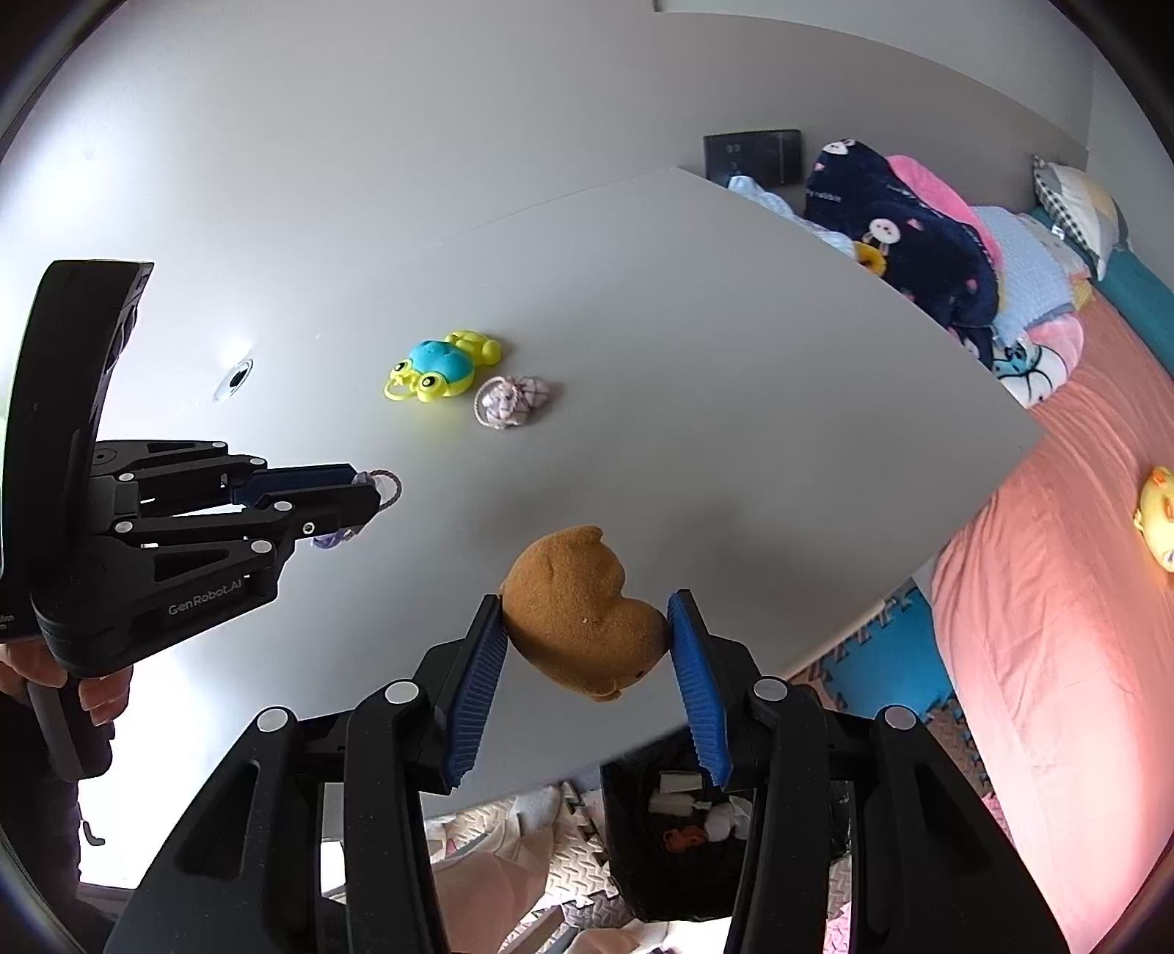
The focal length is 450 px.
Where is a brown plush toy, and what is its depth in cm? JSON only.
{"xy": [588, 637], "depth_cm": 10.2}
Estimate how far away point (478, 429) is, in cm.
25.5
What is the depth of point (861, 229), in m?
0.395
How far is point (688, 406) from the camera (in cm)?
23.7
